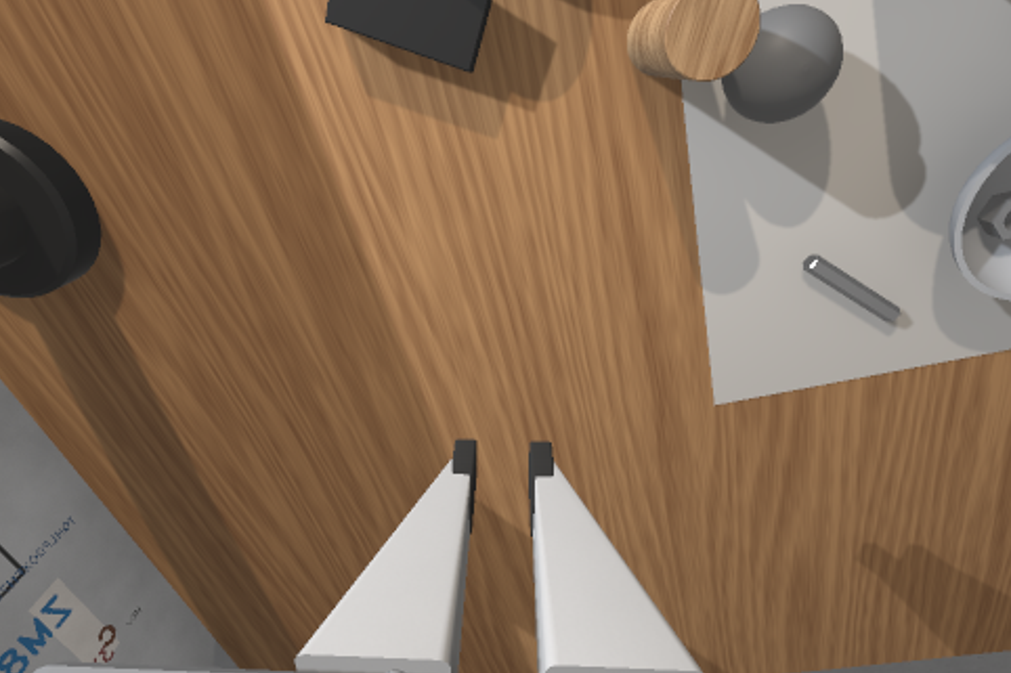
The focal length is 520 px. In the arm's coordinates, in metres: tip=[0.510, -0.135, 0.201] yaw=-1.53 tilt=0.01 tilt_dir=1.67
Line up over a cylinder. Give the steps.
Cylinder: at (697, 30)
Spot straight below the gripper: (508, 282)
Offset right in the image: about 0.058 m
Offset up in the image: about 0.117 m
Image right, in the arm's axes = (cos(yaw), sin(yaw)) = (cos(-1.53), sin(-1.53)) = (0.041, -0.999)
Image up, in the arm's axes = (-sin(yaw), cos(yaw)) = (0.999, 0.041)
Move = offset right * image right + offset up * image up = 0.058 * (0.041, -0.999) + 0.117 * (0.999, 0.041) = (0.119, -0.053) m
Target = tip + move = (0.510, -0.135) + (0.119, -0.053) = (0.629, -0.188) m
Length of the move = sqrt(0.119^2 + (-0.053)^2) = 0.130 m
Already lined up (within 0.02 m)? 0.130 >= 0.02, so no
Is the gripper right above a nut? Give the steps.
Nut: at (1001, 210)
Spot straight below the gripper: (508, 282)
Offset right in the image: about 0.225 m
Offset up in the image: about 0.049 m
Image right, in the arm's axes = (cos(yaw), sin(yaw)) = (cos(-1.53), sin(-1.53)) = (0.041, -0.999)
Image up, in the arm's axes = (-sin(yaw), cos(yaw)) = (0.999, 0.041)
Move = offset right * image right + offset up * image up = 0.225 * (0.041, -0.999) + 0.049 * (0.999, 0.041) = (0.058, -0.223) m
Target = tip + move = (0.510, -0.135) + (0.058, -0.223) = (0.568, -0.358) m
Length of the move = sqrt(0.058^2 + (-0.223)^2) = 0.230 m
Lined up (within 0.02 m)? 0.230 >= 0.02, so no
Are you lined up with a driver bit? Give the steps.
Driver bit: at (850, 288)
Spot straight below the gripper: (508, 282)
Offset right in the image: about 0.174 m
Offset up in the image: about 0.006 m
Image right, in the arm's axes = (cos(yaw), sin(yaw)) = (cos(-1.53), sin(-1.53)) = (0.041, -0.999)
Image up, in the arm's axes = (-sin(yaw), cos(yaw)) = (0.999, 0.041)
Move = offset right * image right + offset up * image up = 0.174 * (0.041, -0.999) + 0.006 * (0.999, 0.041) = (0.013, -0.174) m
Target = tip + move = (0.510, -0.135) + (0.013, -0.174) = (0.523, -0.309) m
Length of the move = sqrt(0.013^2 + (-0.174)^2) = 0.174 m
Lined up (within 0.02 m)? 0.174 >= 0.02, so no
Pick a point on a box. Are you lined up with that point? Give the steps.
Box: at (405, 7)
Spot straight below the gripper: (508, 282)
Offset right in the image: about -0.045 m
Offset up in the image: about 0.126 m
Image right, in the arm's axes = (cos(yaw), sin(yaw)) = (cos(-1.53), sin(-1.53)) = (0.041, -0.999)
Image up, in the arm's axes = (-sin(yaw), cos(yaw)) = (0.999, 0.041)
Move = offset right * image right + offset up * image up = -0.045 * (0.041, -0.999) + 0.126 * (0.999, 0.041) = (0.124, 0.050) m
Target = tip + move = (0.510, -0.135) + (0.124, 0.050) = (0.634, -0.085) m
Length of the move = sqrt(0.124^2 + 0.050^2) = 0.134 m
Lined up (within 0.02 m)? 0.134 >= 0.02, so no
